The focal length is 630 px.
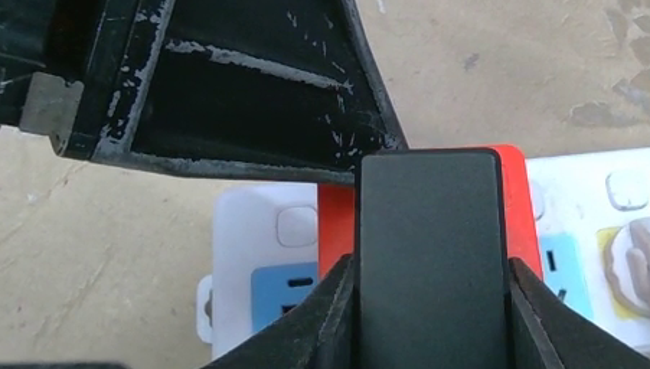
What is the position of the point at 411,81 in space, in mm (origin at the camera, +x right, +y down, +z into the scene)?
(40, -47, 286)

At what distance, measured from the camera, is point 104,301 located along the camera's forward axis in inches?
10.29

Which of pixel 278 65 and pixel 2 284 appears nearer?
pixel 278 65

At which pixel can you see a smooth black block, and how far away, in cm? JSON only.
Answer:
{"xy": [427, 231], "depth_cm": 11.8}

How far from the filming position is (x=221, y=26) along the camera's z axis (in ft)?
0.417

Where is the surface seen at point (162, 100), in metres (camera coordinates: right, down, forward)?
(-0.030, -0.016, 0.125)

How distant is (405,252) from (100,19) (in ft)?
0.211

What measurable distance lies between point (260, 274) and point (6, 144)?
5.48 inches

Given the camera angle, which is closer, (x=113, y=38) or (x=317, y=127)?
(x=113, y=38)

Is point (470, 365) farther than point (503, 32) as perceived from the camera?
No

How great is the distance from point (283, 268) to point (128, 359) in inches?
2.88

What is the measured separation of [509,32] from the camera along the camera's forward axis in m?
0.291

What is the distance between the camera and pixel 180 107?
0.421 ft

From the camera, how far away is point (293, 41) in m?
0.136

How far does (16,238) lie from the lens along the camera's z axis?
10.85 inches

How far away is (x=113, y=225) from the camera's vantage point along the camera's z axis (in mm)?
273

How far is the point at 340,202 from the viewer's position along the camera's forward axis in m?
0.171

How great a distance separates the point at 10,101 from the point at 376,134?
84mm
